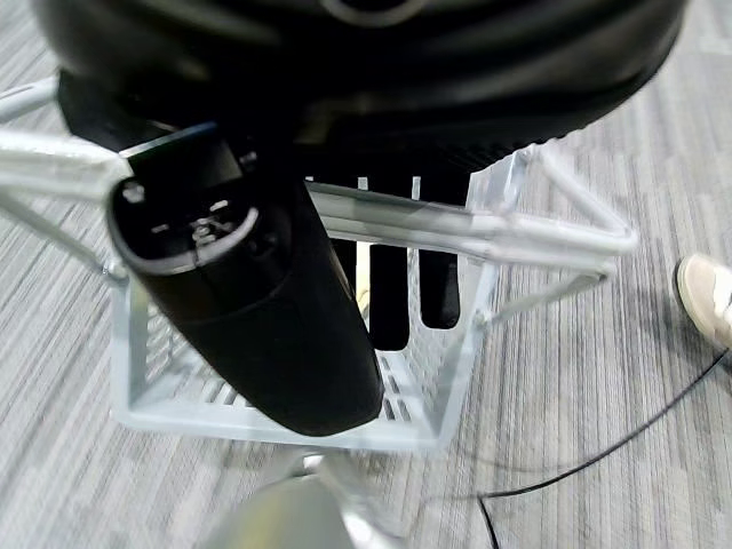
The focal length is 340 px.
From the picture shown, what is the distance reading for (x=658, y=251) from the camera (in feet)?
2.487

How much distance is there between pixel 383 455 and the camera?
22.74 inches

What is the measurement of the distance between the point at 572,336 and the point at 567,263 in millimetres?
621

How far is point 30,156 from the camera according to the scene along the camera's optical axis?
0.131 meters

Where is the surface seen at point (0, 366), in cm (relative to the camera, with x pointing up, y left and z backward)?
(-15.6, 69.9, -65.1)

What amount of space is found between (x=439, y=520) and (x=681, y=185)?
0.945m

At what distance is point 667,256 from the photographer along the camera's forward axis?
75.0 centimetres

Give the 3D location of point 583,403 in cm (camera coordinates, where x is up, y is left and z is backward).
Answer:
(-21.0, -39.0, -61.5)

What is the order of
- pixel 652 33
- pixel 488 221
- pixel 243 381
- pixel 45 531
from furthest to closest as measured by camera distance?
pixel 45 531, pixel 488 221, pixel 243 381, pixel 652 33

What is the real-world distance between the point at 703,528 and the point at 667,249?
53.4cm

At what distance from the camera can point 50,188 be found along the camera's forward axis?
0.138 metres

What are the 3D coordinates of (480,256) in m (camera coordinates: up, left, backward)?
(0.009, -0.034, -0.103)

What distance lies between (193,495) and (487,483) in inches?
18.65

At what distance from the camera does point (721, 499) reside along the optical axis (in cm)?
54.7

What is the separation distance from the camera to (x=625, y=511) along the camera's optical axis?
21.31 inches

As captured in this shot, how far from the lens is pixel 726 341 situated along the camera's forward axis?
65.9 centimetres

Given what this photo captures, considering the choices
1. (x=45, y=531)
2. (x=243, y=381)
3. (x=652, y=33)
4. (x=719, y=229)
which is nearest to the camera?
(x=652, y=33)

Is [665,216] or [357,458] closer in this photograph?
[357,458]

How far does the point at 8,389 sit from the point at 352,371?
87.5 cm

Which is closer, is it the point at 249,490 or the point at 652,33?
the point at 652,33

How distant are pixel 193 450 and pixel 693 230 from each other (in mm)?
1131

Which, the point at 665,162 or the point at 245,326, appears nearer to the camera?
the point at 245,326

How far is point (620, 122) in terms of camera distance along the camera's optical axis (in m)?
0.932
